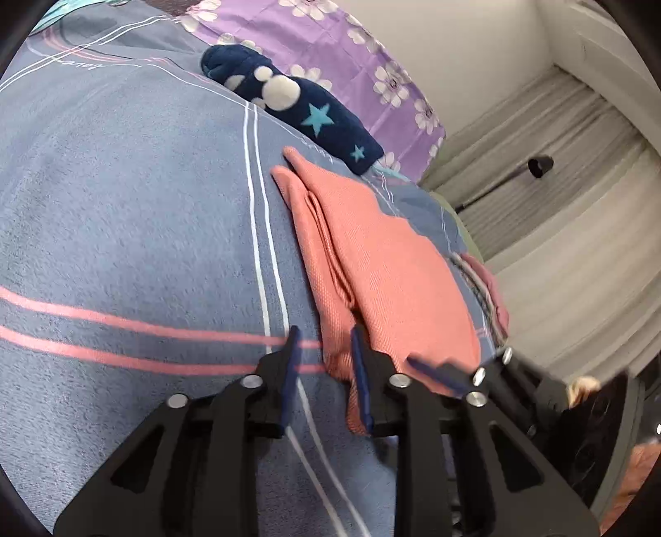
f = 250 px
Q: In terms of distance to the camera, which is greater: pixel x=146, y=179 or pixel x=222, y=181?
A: pixel x=222, y=181
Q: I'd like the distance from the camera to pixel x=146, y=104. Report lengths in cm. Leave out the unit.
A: 11.5
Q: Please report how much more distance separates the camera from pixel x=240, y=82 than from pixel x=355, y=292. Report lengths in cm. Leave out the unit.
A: 16.9
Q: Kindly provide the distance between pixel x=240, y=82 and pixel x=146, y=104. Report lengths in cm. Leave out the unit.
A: 27.7
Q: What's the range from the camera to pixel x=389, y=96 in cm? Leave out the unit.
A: 102.5
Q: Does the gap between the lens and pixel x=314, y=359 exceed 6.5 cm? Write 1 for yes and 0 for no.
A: 1
